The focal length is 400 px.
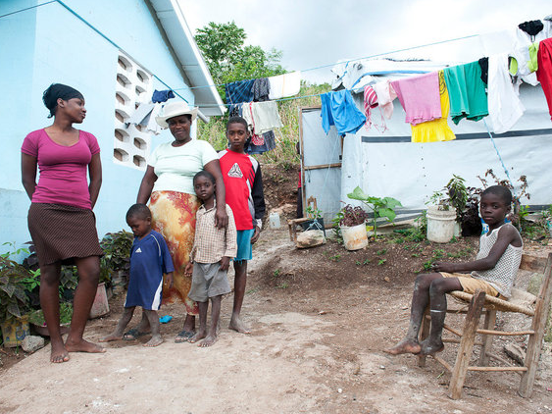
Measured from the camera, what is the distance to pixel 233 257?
2.95 metres

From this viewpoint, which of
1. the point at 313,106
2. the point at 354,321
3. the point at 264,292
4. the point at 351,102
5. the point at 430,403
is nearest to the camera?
the point at 430,403

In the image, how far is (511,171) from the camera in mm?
6727

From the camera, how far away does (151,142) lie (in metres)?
6.44

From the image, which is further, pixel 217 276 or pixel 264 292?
pixel 264 292

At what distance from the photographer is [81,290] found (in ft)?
8.65

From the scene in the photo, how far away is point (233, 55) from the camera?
18.9 m

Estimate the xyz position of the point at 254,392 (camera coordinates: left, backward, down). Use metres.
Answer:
(0.11, -2.10, 0.98)

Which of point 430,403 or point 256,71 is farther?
point 256,71

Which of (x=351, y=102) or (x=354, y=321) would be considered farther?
(x=351, y=102)

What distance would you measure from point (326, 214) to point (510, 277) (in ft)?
21.0

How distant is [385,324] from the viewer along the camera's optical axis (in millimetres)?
3514

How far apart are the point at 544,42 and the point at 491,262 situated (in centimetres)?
333

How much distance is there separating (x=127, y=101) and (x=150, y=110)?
14.2 inches

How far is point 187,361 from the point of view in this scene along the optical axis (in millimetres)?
2501

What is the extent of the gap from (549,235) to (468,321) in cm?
447

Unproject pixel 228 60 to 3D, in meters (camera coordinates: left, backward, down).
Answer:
(2.23, -18.97, -6.95)

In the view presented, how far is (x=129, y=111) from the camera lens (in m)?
5.77

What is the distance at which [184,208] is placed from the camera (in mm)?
2986

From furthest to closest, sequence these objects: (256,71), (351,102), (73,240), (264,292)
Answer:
(256,71) > (351,102) > (264,292) > (73,240)

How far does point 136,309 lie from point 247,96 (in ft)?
16.1

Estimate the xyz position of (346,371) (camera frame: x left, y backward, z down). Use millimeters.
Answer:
(-419, -2358, 974)

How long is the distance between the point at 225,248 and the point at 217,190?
428 mm
